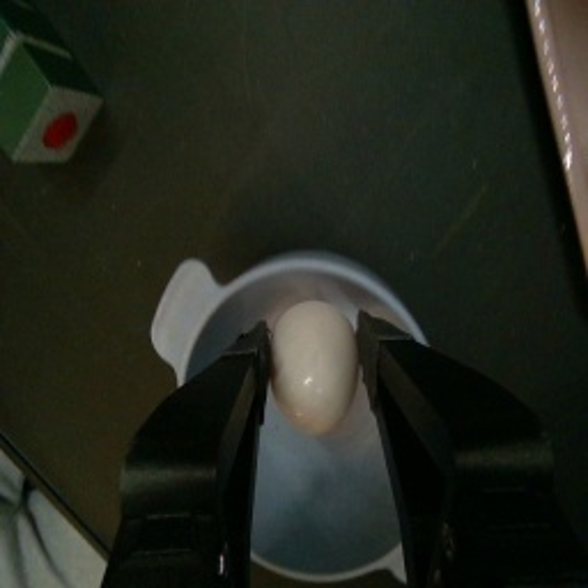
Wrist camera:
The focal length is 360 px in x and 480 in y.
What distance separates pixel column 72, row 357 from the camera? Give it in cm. That's 25.3 cm.
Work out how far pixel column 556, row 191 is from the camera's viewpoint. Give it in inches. 7.8 in or so.
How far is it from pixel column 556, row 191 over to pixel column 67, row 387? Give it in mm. roughly 328 mm
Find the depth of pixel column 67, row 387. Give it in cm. About 25.8 cm.
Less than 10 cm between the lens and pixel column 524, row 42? no
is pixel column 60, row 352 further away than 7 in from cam yes
